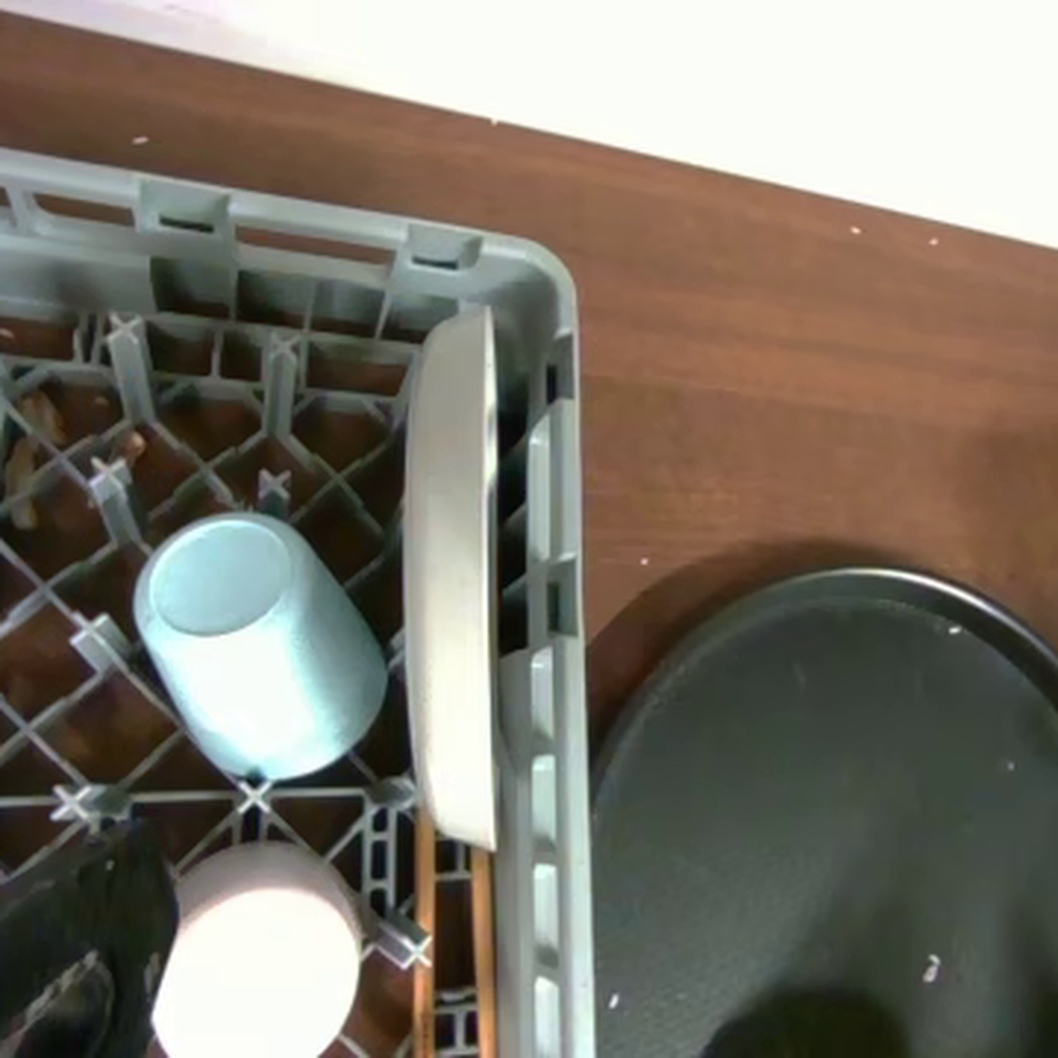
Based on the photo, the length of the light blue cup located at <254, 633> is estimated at 9 cm.
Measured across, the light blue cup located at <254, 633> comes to 6 cm.
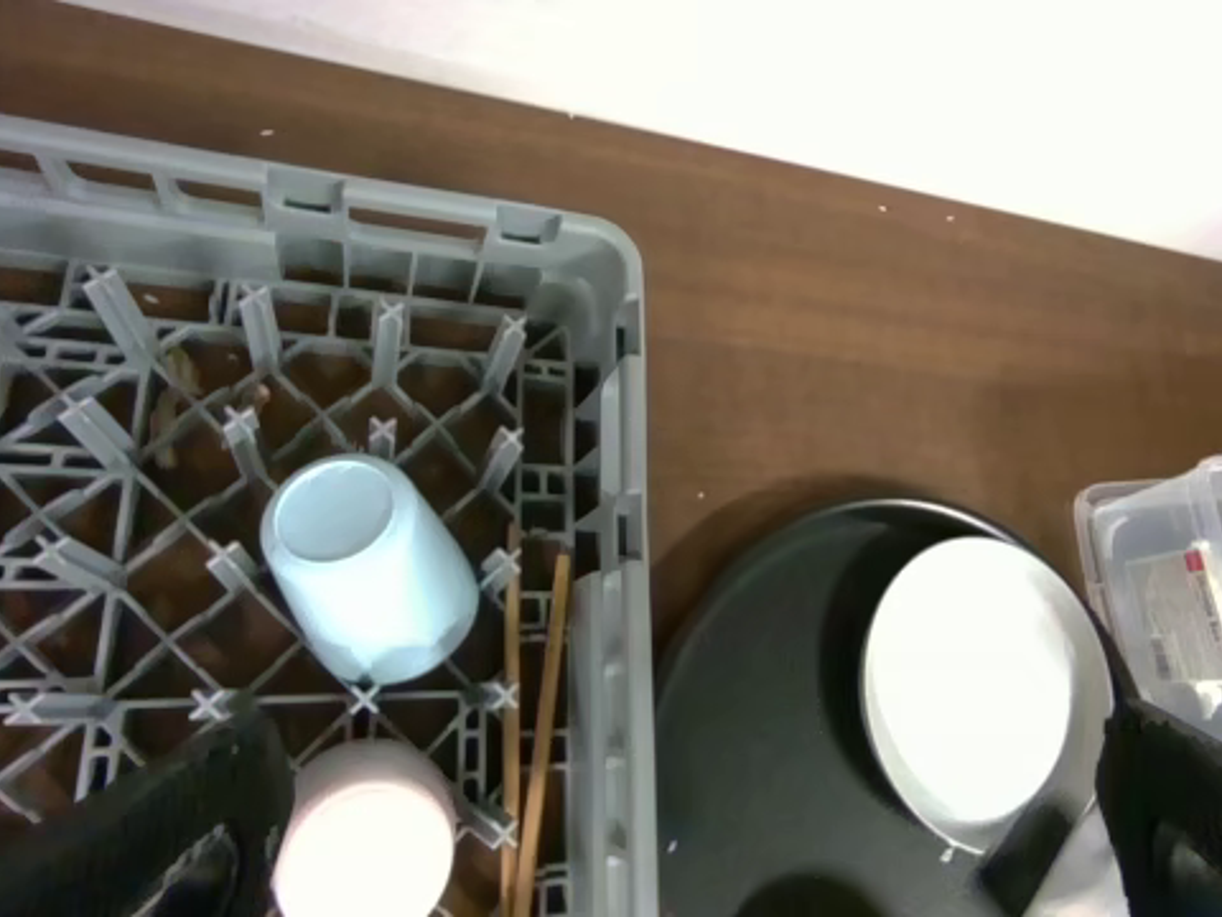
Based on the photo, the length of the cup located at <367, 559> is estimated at 9 cm.
